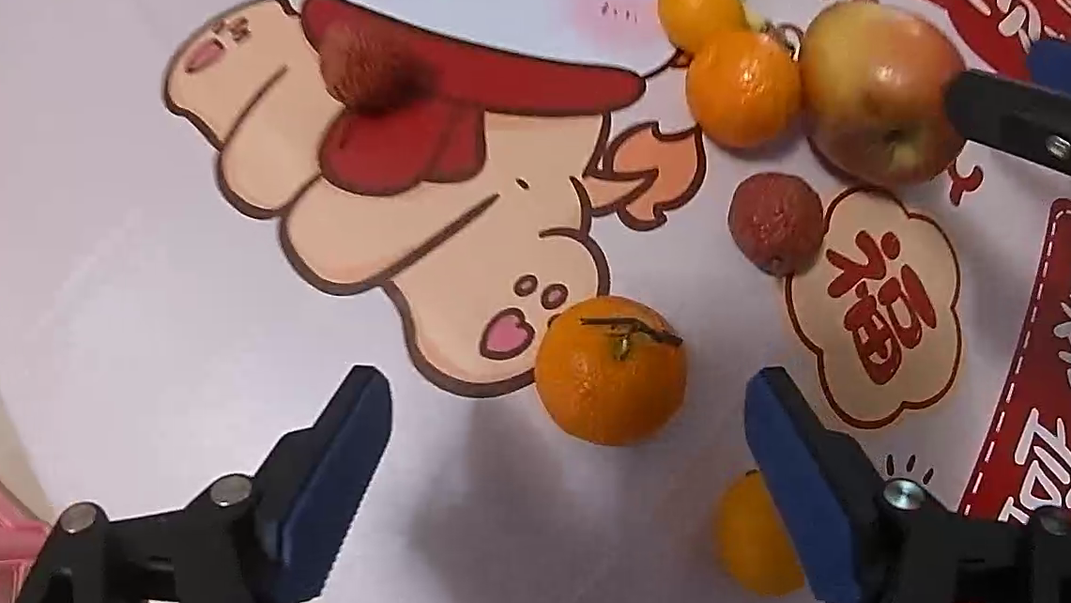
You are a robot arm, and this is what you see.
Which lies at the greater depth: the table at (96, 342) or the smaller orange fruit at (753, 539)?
My answer is the table.
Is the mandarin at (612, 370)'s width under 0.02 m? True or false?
False
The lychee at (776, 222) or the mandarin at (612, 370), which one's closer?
The mandarin.
